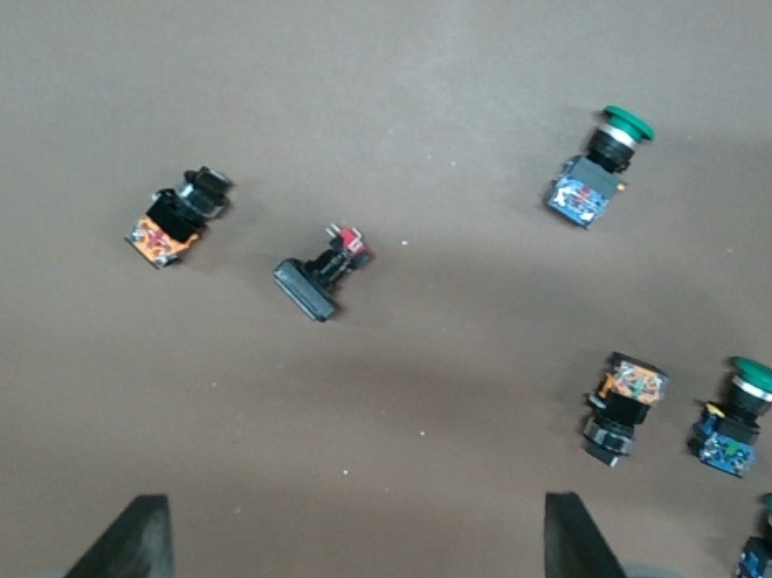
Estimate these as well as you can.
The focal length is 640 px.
**What's the along-axis gap between the gripper tips and the green cap near (619,118), in cm?**
Close to 26.7 centimetres.

**what sideways move puts the gripper in line with the green cap near (619,118), in cm?**
15.7 centimetres to the right, approximately.

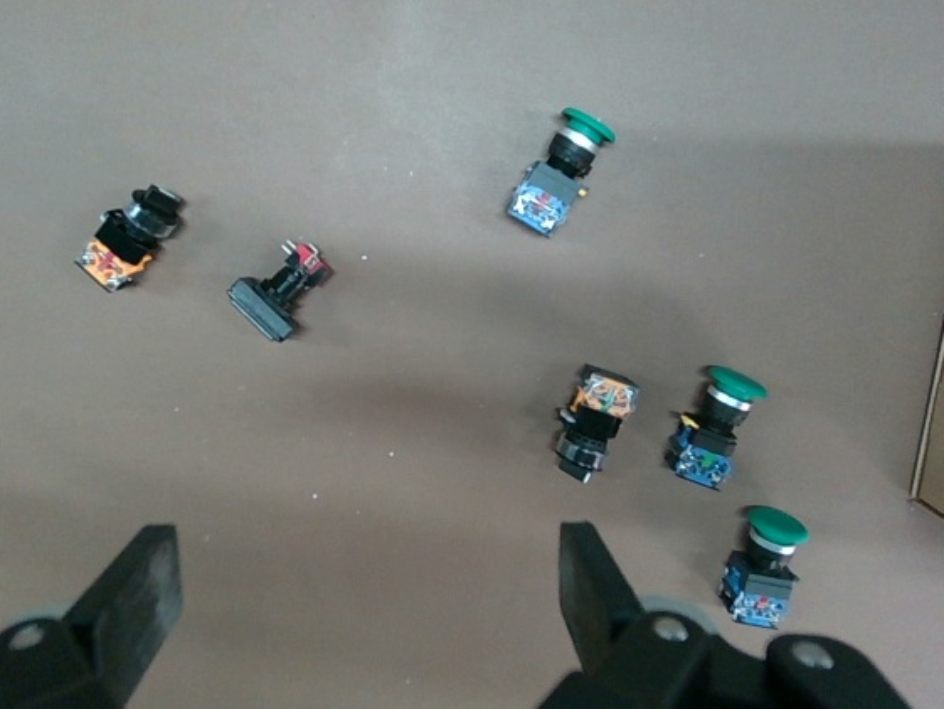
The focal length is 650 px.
**What's the along-axis gap between the gripper tips and the green cap near (579,120), in cm?**
Close to 25.7 centimetres.

**what sideways move puts the gripper in line with the green cap near (579,120), in cm?**
11.9 centimetres to the right, approximately.

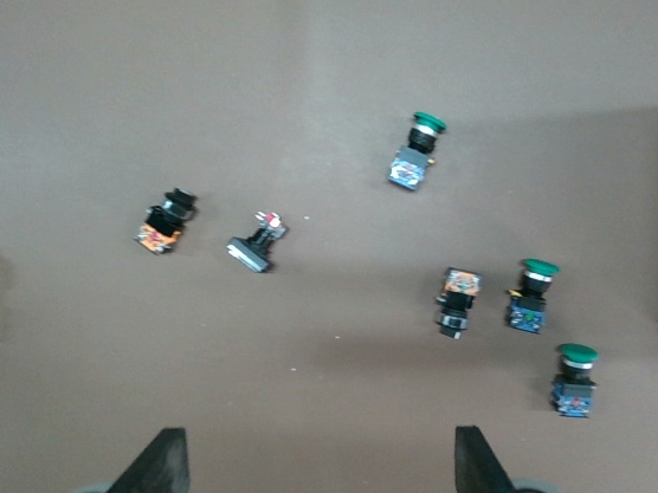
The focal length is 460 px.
**What's the along-axis gap between the gripper tips and the green cap near (576,352), in cm?**
Close to 33.2 centimetres.

**what sideways move puts the gripper in line with the green cap near (576,352), in cm?**
26.5 centimetres to the right, approximately.

